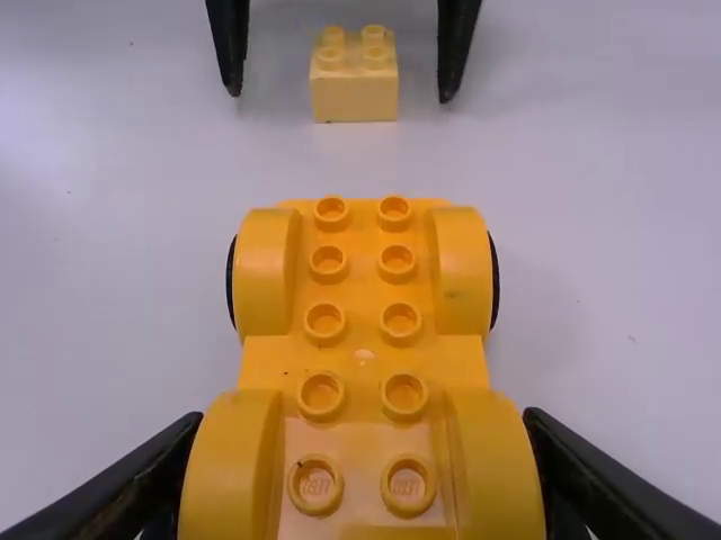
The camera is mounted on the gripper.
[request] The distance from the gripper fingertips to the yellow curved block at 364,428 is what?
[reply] 16 millimetres
